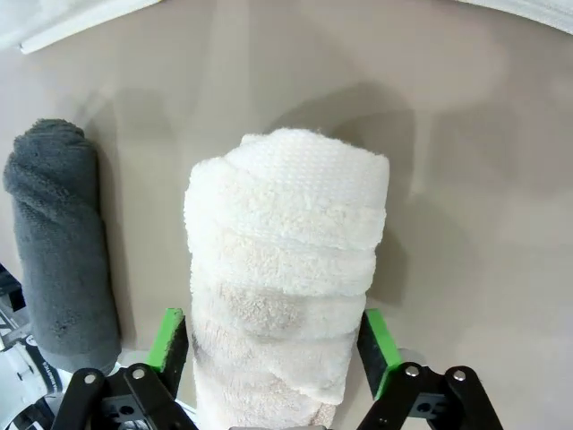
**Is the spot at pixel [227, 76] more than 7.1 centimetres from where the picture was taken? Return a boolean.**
True

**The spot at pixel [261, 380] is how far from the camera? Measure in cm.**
11.6

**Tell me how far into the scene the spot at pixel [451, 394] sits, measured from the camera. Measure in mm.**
78

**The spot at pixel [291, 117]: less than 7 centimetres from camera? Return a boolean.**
False

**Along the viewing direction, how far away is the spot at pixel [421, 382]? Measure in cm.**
8.5

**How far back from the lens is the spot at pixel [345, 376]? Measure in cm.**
13.1

